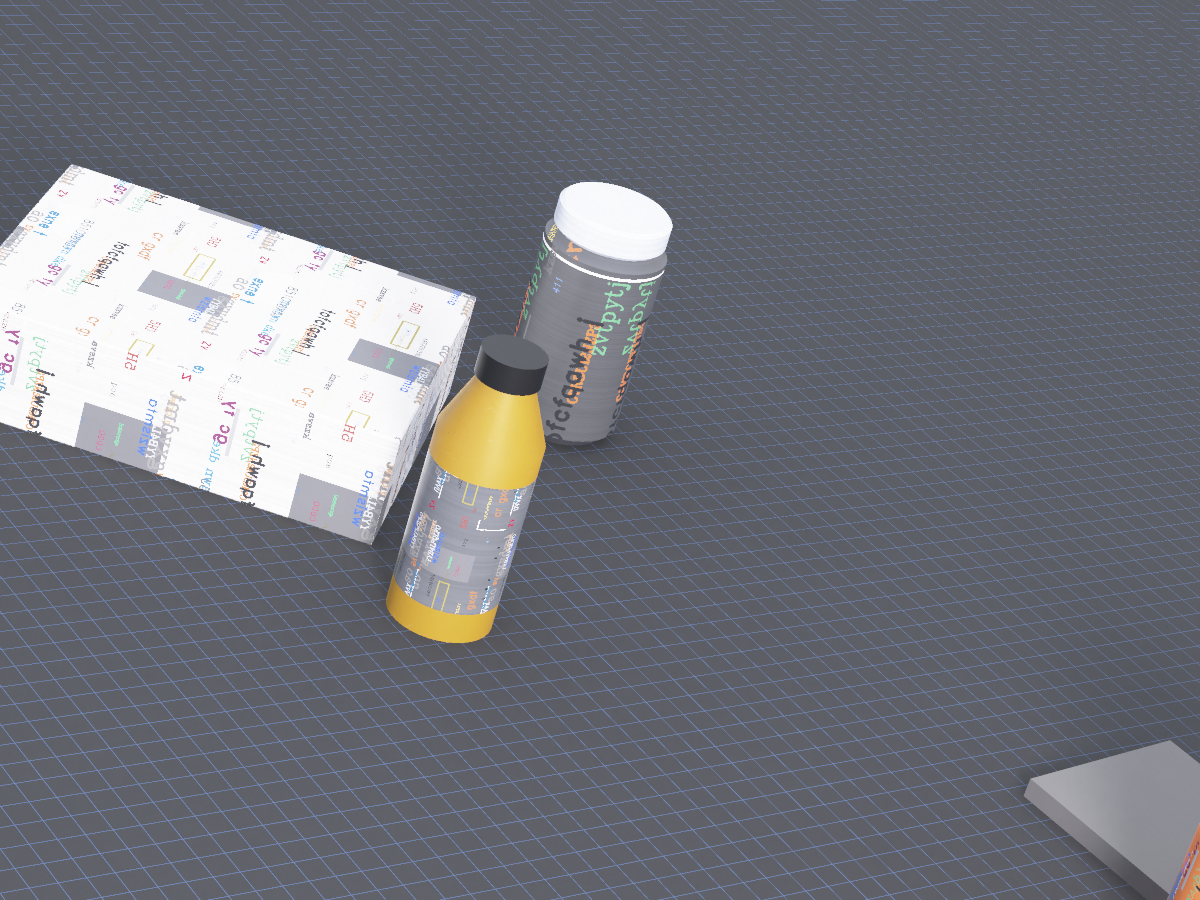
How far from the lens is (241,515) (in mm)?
1595

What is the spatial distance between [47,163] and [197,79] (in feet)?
0.561

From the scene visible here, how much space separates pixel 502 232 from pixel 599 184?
220 millimetres

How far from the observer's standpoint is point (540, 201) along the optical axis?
1.986 metres

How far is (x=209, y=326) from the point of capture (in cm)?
162.3

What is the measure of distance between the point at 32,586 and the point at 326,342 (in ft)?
0.700

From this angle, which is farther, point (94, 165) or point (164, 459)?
point (94, 165)

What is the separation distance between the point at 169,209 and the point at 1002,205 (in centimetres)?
64.4

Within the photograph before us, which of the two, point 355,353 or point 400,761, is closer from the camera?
point 400,761

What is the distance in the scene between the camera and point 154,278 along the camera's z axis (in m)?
1.650

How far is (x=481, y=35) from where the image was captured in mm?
2180

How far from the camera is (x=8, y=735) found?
1397 millimetres

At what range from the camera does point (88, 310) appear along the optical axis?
160.4 cm

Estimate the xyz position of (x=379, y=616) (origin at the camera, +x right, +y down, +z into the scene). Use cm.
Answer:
(-9.8, 7.4, 155.1)

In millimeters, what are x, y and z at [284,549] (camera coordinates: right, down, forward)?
(-142, 45, 1579)

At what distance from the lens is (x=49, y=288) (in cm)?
161.3

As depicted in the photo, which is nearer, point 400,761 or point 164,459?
point 400,761

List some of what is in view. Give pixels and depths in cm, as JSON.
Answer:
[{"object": "box", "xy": [222, 352], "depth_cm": 160.4}]
